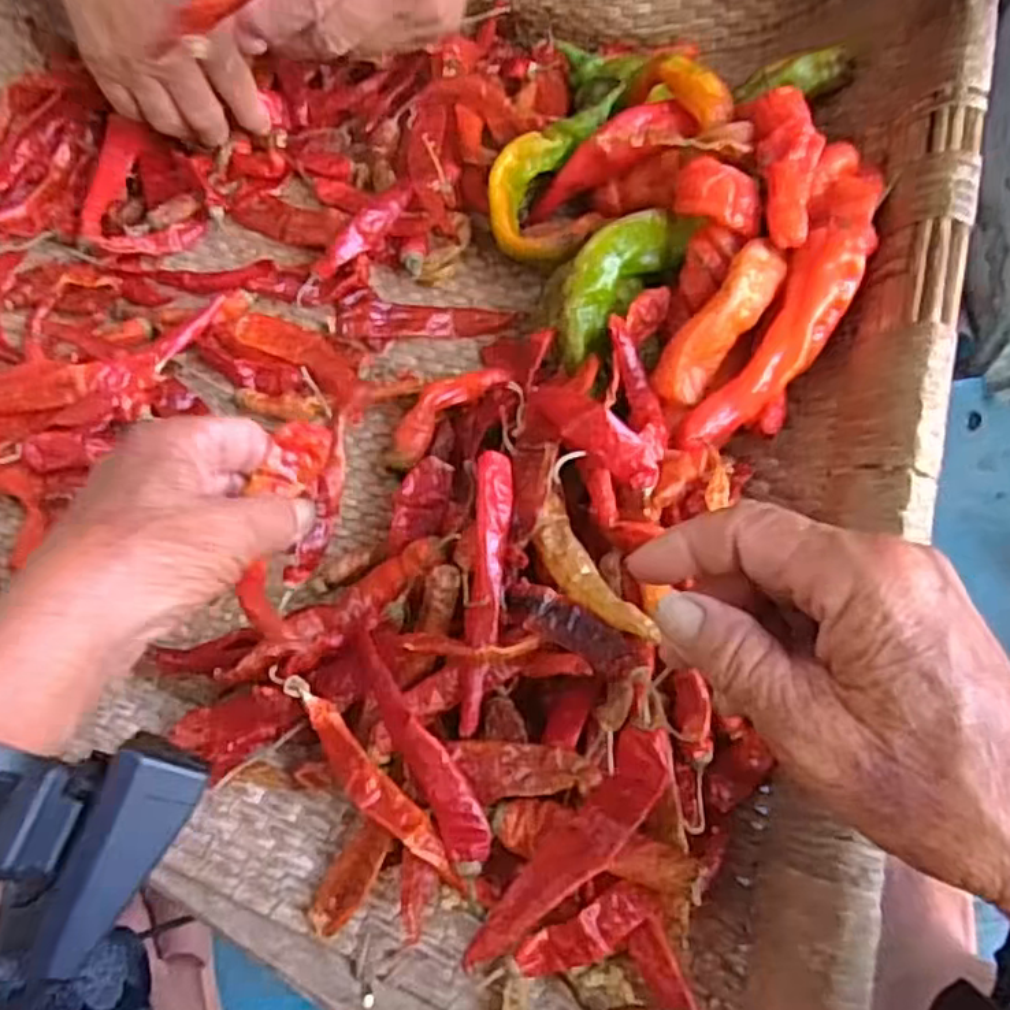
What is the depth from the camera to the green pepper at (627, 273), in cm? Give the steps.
Edge pixels: (691, 222), (563, 362)
Real size across the view ≈ 9.1 cm
Size in the image = √((691 - 563)² + (362 - 222)²) = 190 px
Focal length ≈ 860 px
Distance from the camera = focal length × real size / size in the image = 860 × 9.1 / 190 = 41.2 cm
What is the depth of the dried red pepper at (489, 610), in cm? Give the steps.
Edge pixels: (494, 451), (474, 733)
Real size across the view ≈ 10.9 cm
Size in the image = √((494 - 474)² + (733 - 451)²) = 283 px
Distance from the camera = focal length × real size / size in the image = 860 × 10.9 / 283 = 33.1 cm
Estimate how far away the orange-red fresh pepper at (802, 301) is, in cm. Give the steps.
Edge pixels: (881, 176), (714, 447)
Real size across the view ≈ 14.0 cm
Size in the image = √((881 - 714)² + (447 - 176)²) = 318 px
Distance from the camera = focal length × real size / size in the image = 860 × 14.0 / 318 = 37.9 cm
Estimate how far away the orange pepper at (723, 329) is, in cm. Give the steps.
Edge pixels: (775, 248), (661, 400)
Real size across the view ≈ 8.4 cm
Size in the image = √((775 - 661)² + (400 - 248)²) = 190 px
Distance from the camera = focal length × real size / size in the image = 860 × 8.4 / 190 = 38.0 cm
